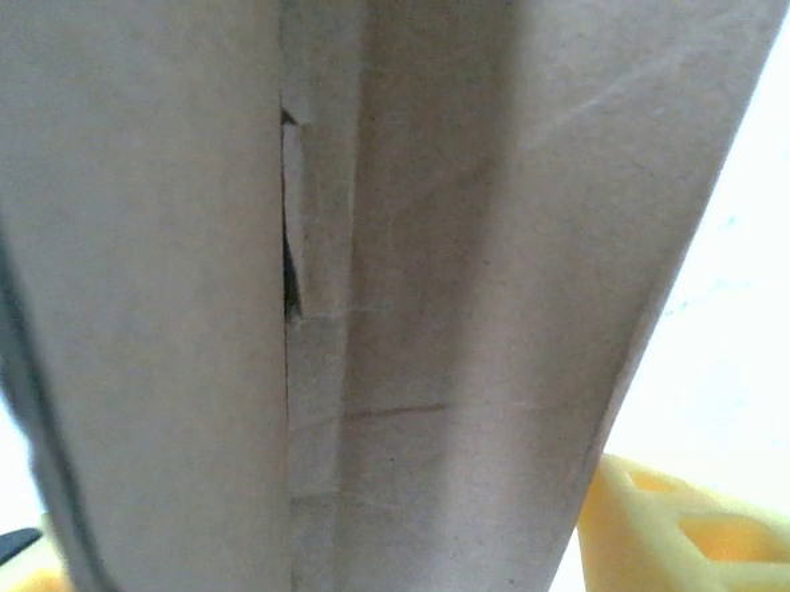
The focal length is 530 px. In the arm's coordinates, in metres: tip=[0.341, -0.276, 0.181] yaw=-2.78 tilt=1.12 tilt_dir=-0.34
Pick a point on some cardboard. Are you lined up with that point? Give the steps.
Cardboard: pixel (501, 166)
Going straight down, the gripper lands at: (431, 482)
Error right in the picture ≈ 0.038 m
Error up in the picture ≈ 0.043 m
Picture right, in the arm's axes = (cos(yaw), sin(yaw)) = (cos(-2.78), sin(-2.78)) = (-0.935, -0.354)
Picture up, in the arm's axes = (-sin(yaw), cos(yaw)) = (0.354, -0.935)
Move = error right × picture right + error up × picture up = 0.038 × (-0.935, -0.354) + 0.043 × (0.354, -0.935) = (-0.020, -0.054) m
New position = tip + move = (0.341, -0.276) + (-0.020, -0.054) = (0.321, -0.330) m
Length of the move = √((-0.020)² + (-0.054)²) = 0.058 m
Lined up (within 0.02 m)? 0.058 ≥ 0.02, so no
